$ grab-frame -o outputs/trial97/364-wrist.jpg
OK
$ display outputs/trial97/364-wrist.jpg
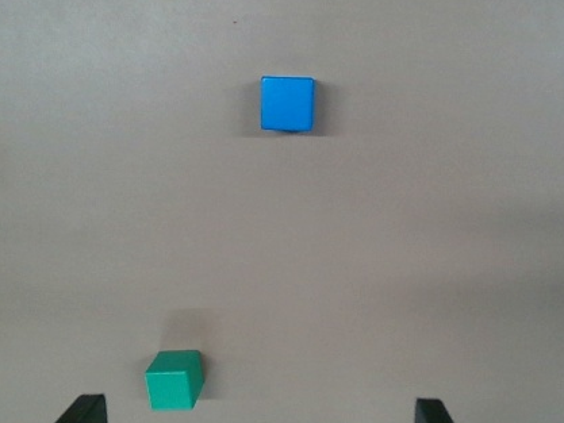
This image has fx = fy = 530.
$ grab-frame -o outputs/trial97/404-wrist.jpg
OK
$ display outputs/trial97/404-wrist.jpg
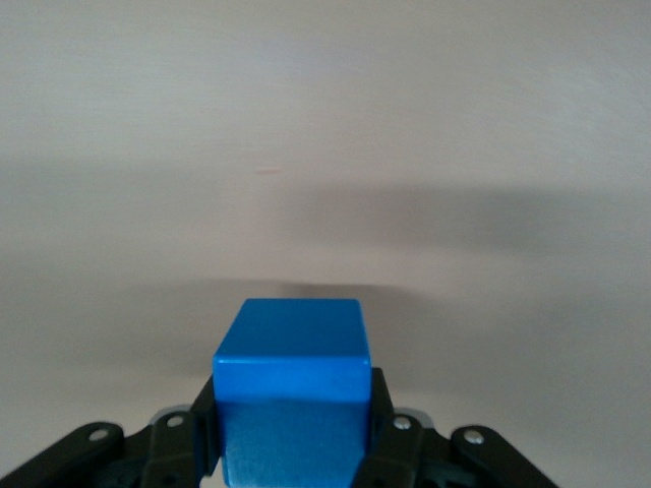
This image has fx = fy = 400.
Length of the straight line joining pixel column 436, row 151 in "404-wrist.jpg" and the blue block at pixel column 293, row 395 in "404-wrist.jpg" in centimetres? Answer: Best guess: 12.6 cm.
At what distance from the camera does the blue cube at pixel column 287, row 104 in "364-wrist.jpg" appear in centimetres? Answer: Around 50.0 cm.
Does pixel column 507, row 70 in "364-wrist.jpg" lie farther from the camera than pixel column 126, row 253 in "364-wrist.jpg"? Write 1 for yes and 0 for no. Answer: 0
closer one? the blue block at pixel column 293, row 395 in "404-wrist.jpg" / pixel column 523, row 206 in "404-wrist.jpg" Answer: The nearer one is the blue block at pixel column 293, row 395 in "404-wrist.jpg".
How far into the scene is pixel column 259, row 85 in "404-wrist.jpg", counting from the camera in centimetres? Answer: About 17.9 cm.
